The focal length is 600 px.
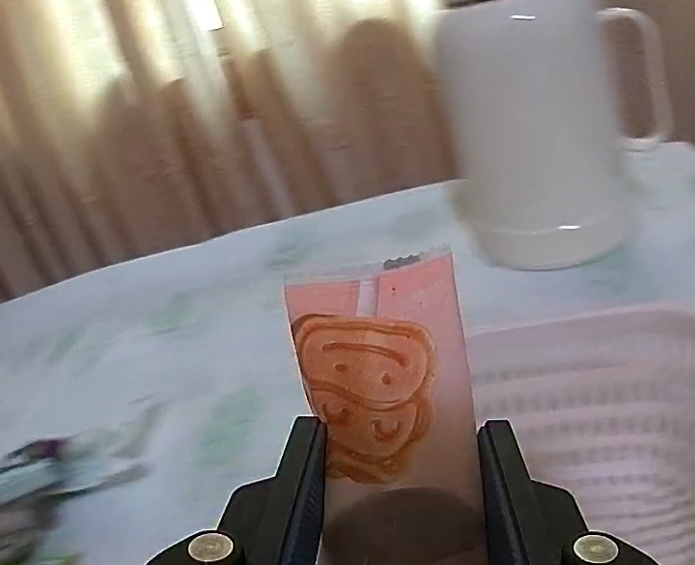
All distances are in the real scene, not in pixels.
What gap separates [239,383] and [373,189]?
0.614 meters

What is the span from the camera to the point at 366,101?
3.134 feet

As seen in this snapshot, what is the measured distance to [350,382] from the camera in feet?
0.363

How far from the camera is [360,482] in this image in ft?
0.359

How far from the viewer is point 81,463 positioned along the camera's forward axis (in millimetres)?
327

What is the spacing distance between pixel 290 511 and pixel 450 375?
0.040m

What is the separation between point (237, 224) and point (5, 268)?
55.4 cm

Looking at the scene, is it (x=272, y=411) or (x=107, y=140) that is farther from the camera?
(x=107, y=140)

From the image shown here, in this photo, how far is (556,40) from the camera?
0.320 m

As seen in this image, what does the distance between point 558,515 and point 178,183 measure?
3.180 ft

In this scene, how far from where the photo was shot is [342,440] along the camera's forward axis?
110 mm

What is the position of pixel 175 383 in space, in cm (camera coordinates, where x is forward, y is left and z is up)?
(41.5, 12.5, -7.3)

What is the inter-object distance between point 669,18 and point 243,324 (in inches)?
33.38

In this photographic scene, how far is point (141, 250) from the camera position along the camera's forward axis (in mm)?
1098

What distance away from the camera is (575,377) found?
0.215m

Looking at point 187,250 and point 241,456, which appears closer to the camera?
point 241,456

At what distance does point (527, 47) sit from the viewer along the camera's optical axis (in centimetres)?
32.6

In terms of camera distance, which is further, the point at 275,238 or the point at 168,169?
the point at 168,169

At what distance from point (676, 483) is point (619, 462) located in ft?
0.082

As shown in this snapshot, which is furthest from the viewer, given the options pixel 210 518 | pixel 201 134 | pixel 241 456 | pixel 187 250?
pixel 201 134

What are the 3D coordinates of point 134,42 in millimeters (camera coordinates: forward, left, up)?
(864, 350, 385)

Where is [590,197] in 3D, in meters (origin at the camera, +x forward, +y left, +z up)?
(0.362, -0.157, 0.056)

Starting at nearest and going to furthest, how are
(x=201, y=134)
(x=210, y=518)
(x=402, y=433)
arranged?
1. (x=402, y=433)
2. (x=210, y=518)
3. (x=201, y=134)
